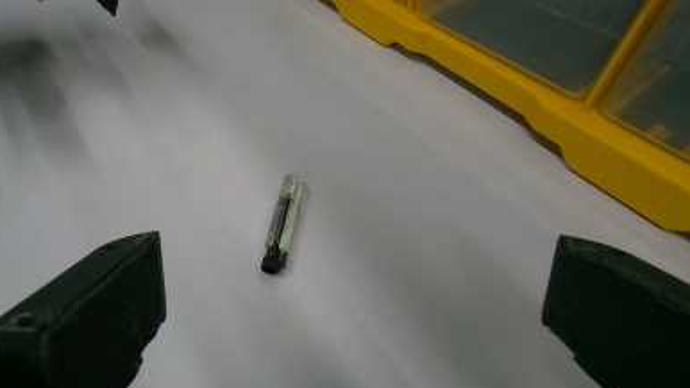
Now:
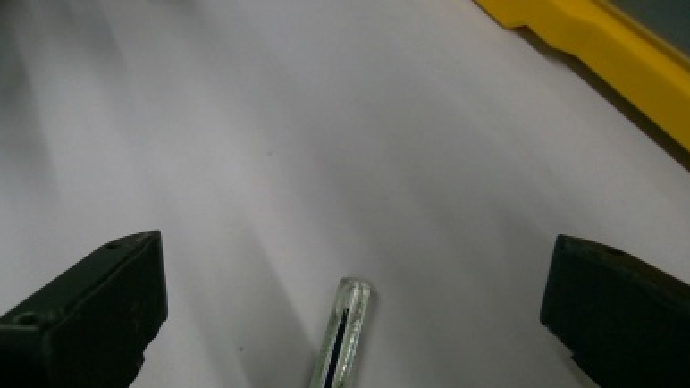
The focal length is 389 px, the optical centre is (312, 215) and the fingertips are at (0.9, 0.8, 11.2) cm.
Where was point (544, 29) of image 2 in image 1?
[403, 41]
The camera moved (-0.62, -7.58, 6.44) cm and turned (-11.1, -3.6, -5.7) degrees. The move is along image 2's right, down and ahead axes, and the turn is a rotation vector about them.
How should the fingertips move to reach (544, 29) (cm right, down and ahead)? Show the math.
Match in image 1: (403, 41)
Lens distortion: small
Without the rotation = (403, 41) rotated by (11.1, 3.6, 5.7) degrees = (465, -51)
Disparity in y = -51 - 29 = -80 px
Pixels from centre = -51 - 215 = -266 px
Depth = (focal length · move down - pixels from centre · move ahead) / disparity = (389 · (-7.58) - (-266) · 6.44) / (-80) = (-2948.62 - (-1713.04)) / (-80) = -1235.58 / (-80) = 15.4 cm
Right of the camera = (x - centre x) · depth / focal length = (544 - 312) · 15.4 / 389 = 9.2 cm
Down from the camera = (y - centre y) · depth / focal length = (29 - 215) · 15.4 / 389 = -7.4 cm
From the fingertips = (right, down, depth) - fingertips = (9.2, -7.4, 15.4) - (0.9, 0.8, 11.2) = (8.3, -8.2, 4.2) cm
Between the fingers? no
